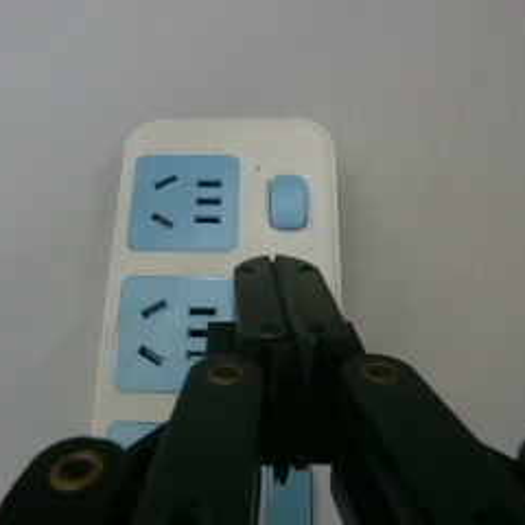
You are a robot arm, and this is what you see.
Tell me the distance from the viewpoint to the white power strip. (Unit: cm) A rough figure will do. 16cm
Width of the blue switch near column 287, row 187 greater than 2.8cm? no
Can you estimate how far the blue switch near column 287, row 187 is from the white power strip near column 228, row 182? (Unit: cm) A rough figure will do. 2cm
